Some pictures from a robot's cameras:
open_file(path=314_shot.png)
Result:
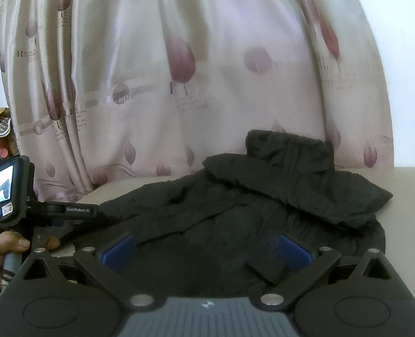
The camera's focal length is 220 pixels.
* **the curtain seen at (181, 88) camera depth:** 58 centimeters
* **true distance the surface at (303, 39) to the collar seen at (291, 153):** 32 centimeters
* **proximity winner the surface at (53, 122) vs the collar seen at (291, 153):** The collar seen at (291, 153)
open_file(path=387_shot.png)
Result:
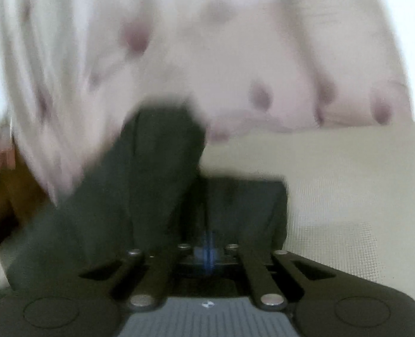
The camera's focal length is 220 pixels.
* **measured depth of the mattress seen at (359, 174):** 30 centimeters
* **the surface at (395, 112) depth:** 37 centimeters
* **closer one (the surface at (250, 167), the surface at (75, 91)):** The surface at (250, 167)
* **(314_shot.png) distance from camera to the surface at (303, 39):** 49 centimeters
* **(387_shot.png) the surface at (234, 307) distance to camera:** 5 centimeters
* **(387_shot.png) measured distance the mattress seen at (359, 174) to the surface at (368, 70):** 24 centimeters
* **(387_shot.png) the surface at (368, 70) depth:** 35 centimeters
